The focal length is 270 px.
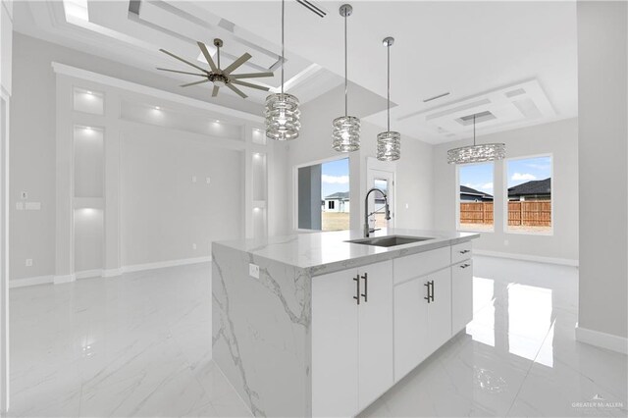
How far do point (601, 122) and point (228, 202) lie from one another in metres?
6.28

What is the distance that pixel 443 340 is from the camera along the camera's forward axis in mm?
2139

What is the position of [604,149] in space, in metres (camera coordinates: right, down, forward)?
(2.55, -0.52, 2.33)

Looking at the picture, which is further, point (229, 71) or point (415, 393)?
point (229, 71)

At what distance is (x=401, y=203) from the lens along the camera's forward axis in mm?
6438

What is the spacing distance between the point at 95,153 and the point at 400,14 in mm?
5395

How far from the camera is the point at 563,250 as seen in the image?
5465 millimetres

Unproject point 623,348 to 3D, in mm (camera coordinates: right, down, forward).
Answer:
(2548, 1151, 2186)

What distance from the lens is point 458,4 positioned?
2.49 metres

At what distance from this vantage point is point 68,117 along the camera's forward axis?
4398mm

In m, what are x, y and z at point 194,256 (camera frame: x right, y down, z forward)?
(-2.71, 1.08, 6.03)

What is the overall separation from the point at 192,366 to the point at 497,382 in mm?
2199

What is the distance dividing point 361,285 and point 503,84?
4227mm

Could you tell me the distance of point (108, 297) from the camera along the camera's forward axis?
361cm

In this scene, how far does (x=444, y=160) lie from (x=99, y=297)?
7.86 metres

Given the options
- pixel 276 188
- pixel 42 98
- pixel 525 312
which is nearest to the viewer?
pixel 525 312

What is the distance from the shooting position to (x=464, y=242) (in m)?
2.50

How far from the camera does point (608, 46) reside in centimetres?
230

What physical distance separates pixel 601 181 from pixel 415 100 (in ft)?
9.55

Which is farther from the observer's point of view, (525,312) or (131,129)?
(131,129)

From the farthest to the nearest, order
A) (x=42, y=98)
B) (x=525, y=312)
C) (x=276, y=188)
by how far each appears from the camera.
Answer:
(x=276, y=188), (x=42, y=98), (x=525, y=312)

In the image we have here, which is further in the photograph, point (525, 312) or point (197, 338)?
point (525, 312)

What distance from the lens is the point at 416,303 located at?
1837 mm
